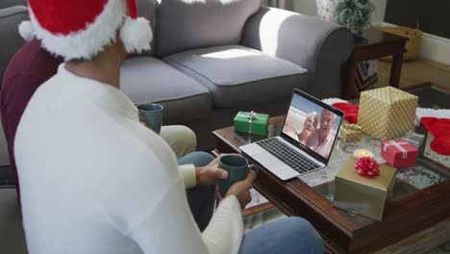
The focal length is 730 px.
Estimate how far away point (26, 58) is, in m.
2.294
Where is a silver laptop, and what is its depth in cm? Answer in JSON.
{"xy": [299, 139], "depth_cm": 269.5}
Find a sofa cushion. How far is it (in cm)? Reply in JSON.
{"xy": [240, 74], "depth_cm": 358.5}
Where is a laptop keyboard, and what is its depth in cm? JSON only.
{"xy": [287, 155], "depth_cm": 264.9}
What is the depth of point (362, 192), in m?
2.292
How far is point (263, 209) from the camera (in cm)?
289.3
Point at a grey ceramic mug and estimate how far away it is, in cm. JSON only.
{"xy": [234, 170], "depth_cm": 216.5}
